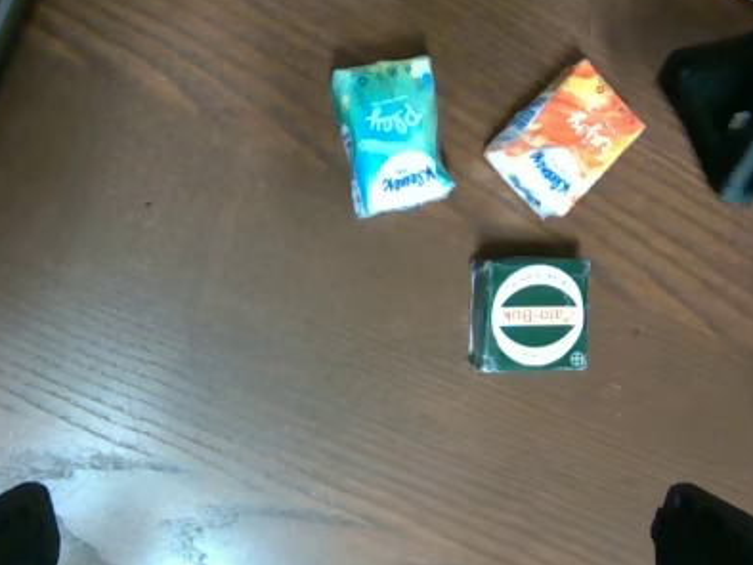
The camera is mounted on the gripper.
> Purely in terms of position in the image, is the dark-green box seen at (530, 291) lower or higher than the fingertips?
higher
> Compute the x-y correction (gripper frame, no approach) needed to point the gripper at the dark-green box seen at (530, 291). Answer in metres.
right by 0.098; down by 0.072
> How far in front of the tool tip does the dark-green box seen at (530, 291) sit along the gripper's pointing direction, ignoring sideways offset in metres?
0.238
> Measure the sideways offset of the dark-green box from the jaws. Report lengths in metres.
right by 0.098
